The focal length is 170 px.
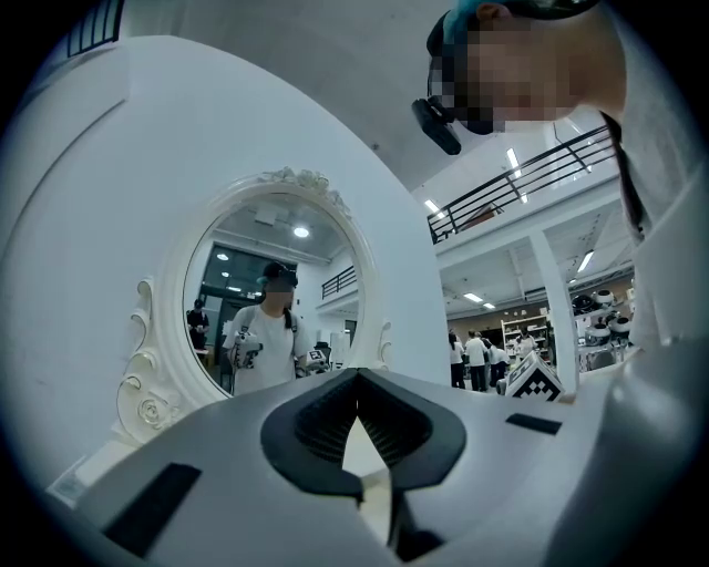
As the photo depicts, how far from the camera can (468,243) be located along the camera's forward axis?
2.475 m

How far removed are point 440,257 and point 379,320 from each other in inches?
112.23

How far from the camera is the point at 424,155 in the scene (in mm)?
3220

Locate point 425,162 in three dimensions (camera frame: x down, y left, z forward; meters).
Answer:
(-2.985, -1.734, 3.357)

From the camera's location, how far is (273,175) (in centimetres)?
38.5

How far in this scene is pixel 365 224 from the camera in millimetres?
583

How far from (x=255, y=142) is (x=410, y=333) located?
2.860 feet

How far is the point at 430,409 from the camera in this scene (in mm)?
53

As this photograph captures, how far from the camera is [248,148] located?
38.1 cm

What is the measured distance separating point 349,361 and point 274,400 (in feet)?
1.291

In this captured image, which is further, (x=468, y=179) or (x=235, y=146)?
(x=468, y=179)

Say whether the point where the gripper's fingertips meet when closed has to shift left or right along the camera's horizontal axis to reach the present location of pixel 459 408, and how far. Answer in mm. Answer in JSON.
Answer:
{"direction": "right", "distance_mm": 34}

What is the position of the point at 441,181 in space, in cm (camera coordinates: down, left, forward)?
(-269.7, -225.6, 365.8)

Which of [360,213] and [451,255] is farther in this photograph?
[451,255]

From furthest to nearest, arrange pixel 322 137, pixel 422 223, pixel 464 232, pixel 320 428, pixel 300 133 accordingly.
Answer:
pixel 464 232 → pixel 422 223 → pixel 322 137 → pixel 300 133 → pixel 320 428

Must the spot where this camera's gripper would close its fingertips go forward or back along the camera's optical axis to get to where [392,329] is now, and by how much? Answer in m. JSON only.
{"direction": "forward", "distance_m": 0.417}

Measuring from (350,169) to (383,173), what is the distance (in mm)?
359

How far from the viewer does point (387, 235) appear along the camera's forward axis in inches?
26.47

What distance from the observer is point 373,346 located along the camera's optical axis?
0.449 meters

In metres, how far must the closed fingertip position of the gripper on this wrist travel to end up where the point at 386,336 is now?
0.399

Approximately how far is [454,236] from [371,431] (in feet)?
10.636

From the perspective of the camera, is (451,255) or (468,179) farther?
(468,179)

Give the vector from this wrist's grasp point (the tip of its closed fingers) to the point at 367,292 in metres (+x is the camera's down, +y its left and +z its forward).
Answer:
(-0.026, -0.031, 0.405)

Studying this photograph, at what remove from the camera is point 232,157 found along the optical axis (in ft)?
1.127

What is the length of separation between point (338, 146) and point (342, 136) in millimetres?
180

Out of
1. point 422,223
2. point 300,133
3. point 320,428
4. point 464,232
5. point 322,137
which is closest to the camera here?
point 320,428

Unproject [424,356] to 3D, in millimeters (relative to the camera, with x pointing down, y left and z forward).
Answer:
(302, -294, 639)
